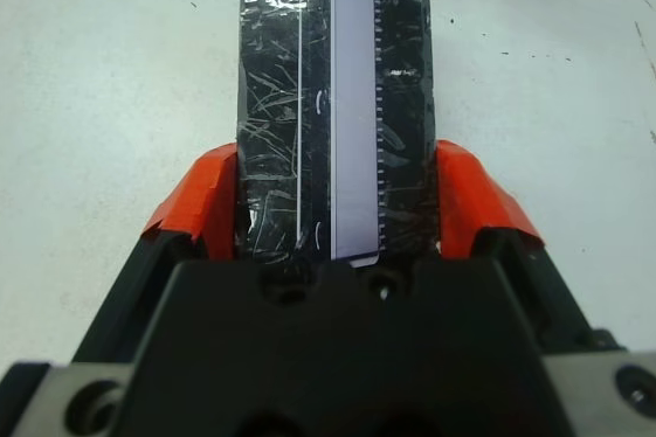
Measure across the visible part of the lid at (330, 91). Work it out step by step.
Real span ≈ 6.0 cm
Opposite edges: (240, 91), (432, 91)
Apparent span = 432 - 240 = 192 px
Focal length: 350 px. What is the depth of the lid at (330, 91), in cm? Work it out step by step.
Distance = focal length · real span / apparent span = 350 · 6.0 / 192 = 10.9 cm
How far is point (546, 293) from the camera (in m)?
0.067
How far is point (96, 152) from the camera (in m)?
0.124
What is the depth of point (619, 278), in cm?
14.7
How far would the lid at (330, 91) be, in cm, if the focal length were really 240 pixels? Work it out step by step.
Distance = focal length · real span / apparent span = 240 · 6.0 / 192 = 7.5 cm
